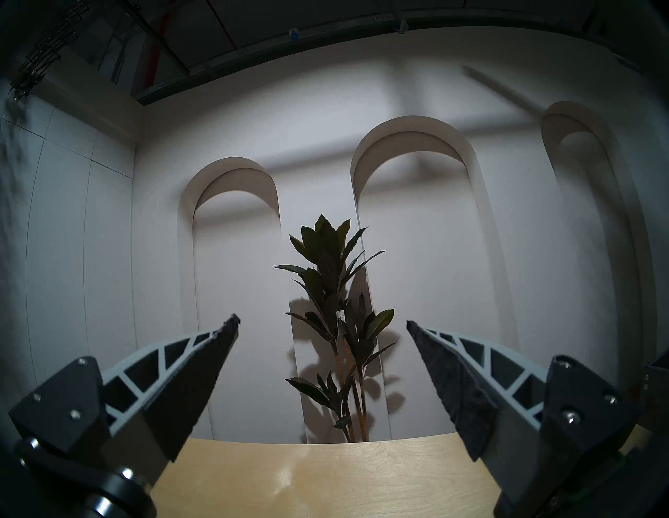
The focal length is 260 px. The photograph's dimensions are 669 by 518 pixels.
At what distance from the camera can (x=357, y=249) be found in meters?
1.526

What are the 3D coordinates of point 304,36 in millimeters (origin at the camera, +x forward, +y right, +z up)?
(1755, -183, 1720)

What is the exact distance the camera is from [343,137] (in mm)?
1628

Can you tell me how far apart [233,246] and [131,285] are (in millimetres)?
820

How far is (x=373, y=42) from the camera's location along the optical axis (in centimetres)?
169.9

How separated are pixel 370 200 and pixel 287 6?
2.989m

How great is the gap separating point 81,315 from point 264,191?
145.3 centimetres

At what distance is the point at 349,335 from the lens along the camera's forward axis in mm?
1335

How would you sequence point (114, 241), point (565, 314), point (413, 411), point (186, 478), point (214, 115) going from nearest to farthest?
point (186, 478) < point (565, 314) < point (413, 411) < point (114, 241) < point (214, 115)

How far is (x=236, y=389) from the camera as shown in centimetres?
171.7

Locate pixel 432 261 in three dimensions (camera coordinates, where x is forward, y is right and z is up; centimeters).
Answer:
(161.6, 67.8, -2.6)

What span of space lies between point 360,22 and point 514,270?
2.086 metres

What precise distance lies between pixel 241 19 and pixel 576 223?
13.987 feet

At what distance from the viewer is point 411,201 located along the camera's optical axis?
1690mm

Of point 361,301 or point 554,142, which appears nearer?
point 361,301

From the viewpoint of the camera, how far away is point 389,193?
1726 mm

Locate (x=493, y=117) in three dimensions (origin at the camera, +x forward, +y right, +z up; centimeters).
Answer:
(147.4, 107.3, 90.9)

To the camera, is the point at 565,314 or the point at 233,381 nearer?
the point at 565,314

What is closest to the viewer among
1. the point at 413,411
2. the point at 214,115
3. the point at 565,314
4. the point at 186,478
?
the point at 186,478

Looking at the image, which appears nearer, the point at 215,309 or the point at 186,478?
the point at 186,478

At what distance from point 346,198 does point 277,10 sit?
3075mm

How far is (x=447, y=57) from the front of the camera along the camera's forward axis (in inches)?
62.39

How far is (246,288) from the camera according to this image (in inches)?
70.70
